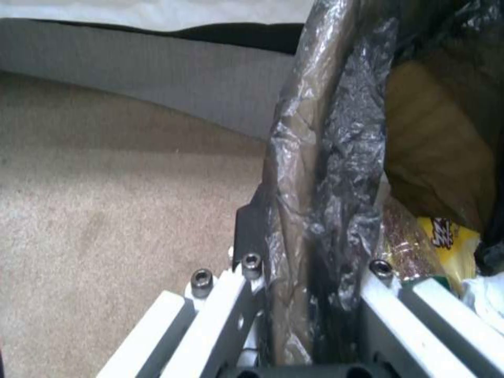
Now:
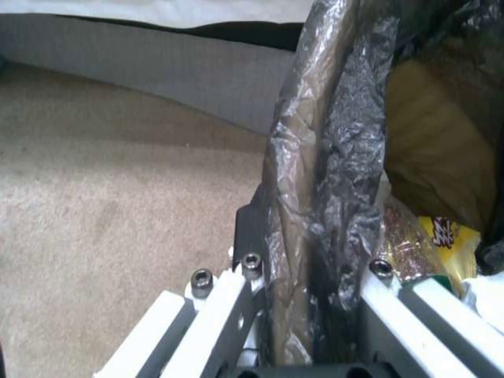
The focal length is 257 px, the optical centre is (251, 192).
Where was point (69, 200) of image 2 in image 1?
[52, 212]
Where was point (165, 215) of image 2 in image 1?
[154, 225]
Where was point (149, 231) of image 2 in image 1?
[138, 242]
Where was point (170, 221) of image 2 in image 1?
[159, 231]
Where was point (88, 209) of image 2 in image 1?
[74, 221]
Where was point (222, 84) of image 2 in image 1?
[211, 88]
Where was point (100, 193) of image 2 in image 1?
[85, 204]
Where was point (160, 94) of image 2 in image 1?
[149, 99]
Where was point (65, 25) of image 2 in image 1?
[46, 30]
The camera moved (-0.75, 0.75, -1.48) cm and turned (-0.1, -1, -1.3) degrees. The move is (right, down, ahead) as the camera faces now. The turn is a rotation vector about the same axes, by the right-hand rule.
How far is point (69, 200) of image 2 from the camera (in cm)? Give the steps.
Same point in image 1: (52, 212)
Lens distortion: small
Without the rotation = (52, 212) rotated by (0.1, 1, 1.3) degrees = (59, 207)
Parallax in x = 59 - 69 = -10 px
Pixels from centre = 59 - 251 = -192 px
Depth = (focal length * move right - pixels from centre * move ahead) / parallax = (257 * (-0.75) - (-192) * (-1.48)) / (-10) = (-192.75 - 284.16) / (-10) = -476.91 / (-10) = 47.7 cm
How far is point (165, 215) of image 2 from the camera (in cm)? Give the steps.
Same point in image 1: (154, 225)
Lens distortion: small, but non-square pixels can throw off triangulation
Estimated depth ≈ 49.8 cm
